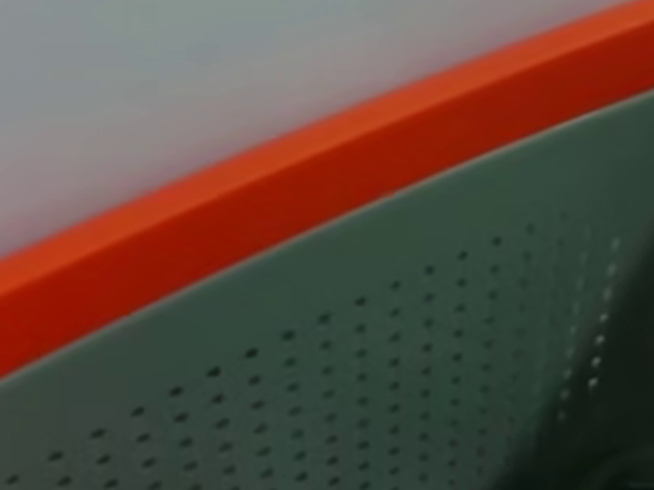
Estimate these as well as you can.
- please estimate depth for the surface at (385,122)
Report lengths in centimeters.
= 24.3
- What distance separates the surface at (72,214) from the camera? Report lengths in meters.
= 0.236
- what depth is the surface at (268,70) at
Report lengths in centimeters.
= 24.3
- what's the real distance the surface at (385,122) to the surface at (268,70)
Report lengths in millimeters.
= 28
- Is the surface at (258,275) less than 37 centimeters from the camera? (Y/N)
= Y
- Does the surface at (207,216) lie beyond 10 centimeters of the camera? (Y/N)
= Y
